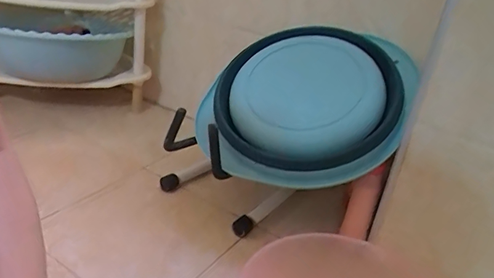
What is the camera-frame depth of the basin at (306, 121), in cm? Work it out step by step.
Opposite edges: (197, 111), (409, 111)
True size across the line of sight ~ 37.9 cm
Apparent size = 409 - 197 = 212 px
Focal length ~ 440 px
Depth = focal length * true size / apparent size = 440 * 37.9 / 212 = 78.7 cm
